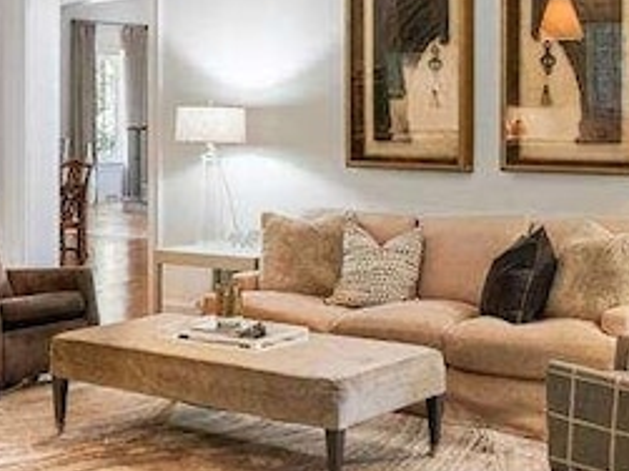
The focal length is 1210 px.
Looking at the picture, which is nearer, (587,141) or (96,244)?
(587,141)

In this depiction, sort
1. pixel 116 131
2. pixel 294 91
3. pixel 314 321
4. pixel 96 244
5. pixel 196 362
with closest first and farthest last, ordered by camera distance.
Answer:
1. pixel 196 362
2. pixel 314 321
3. pixel 294 91
4. pixel 96 244
5. pixel 116 131

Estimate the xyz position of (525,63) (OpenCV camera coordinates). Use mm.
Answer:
(1020, -834, 5878)

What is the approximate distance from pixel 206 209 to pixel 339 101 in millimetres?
1141

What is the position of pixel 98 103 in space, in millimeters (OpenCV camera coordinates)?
(-2997, -1826, 16652)

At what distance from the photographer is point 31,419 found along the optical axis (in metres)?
5.15

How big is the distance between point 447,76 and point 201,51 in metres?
1.72

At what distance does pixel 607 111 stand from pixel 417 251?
1103mm

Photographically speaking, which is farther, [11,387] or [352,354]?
[11,387]

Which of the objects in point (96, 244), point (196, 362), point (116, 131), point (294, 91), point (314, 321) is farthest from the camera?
point (116, 131)

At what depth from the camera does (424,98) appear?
20.5ft

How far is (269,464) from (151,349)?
612 mm

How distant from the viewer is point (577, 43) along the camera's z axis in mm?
5720

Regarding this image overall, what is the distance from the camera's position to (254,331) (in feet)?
15.6

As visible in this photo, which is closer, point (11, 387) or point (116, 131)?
point (11, 387)

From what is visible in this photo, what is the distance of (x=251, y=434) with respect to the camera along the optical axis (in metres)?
4.97

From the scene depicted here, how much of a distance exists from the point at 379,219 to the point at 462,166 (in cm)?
49

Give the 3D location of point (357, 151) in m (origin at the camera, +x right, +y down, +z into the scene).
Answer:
(0.23, -0.45, 6.53)

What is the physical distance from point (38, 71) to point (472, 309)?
3.95 meters

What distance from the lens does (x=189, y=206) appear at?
23.9ft

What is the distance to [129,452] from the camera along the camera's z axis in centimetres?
469

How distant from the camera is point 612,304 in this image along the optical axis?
513cm

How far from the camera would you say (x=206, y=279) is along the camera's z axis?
725 cm
